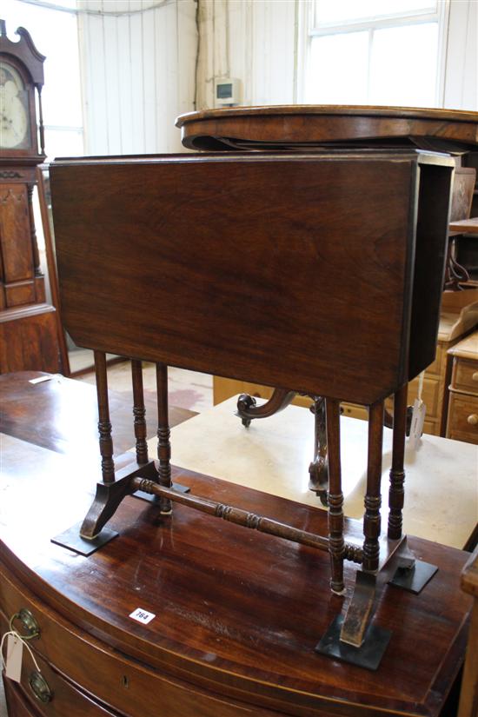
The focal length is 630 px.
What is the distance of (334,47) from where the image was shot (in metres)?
4.09

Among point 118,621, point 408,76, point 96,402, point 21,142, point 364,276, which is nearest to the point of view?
point 364,276

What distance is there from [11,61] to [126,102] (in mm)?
1400

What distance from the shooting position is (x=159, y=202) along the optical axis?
970mm

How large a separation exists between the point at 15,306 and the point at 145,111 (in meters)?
1.90

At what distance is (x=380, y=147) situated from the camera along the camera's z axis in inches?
35.7

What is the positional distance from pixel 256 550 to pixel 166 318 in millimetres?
460

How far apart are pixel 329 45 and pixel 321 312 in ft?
12.6

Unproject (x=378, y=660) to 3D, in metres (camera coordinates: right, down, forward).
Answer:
(0.19, 0.42, 0.87)

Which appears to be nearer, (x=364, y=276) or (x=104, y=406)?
(x=364, y=276)

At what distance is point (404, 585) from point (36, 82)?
3020 mm

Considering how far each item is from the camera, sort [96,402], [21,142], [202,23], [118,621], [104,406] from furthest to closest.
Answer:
1. [202,23]
2. [21,142]
3. [96,402]
4. [104,406]
5. [118,621]

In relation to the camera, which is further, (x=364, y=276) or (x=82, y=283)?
(x=82, y=283)

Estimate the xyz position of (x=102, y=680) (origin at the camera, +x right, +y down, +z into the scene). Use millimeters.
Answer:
(-220, 518, 1008)

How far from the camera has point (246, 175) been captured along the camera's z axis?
860mm

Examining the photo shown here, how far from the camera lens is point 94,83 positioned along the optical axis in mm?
4152

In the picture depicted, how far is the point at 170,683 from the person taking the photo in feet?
2.97

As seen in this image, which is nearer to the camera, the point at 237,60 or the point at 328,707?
the point at 328,707

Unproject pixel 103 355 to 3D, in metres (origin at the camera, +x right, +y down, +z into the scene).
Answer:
(-0.25, 0.00, 1.18)

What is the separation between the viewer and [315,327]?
2.82 feet

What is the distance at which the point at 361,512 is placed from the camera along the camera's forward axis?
1372 millimetres

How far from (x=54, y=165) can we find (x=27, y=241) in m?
2.38

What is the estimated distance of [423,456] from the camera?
165 centimetres
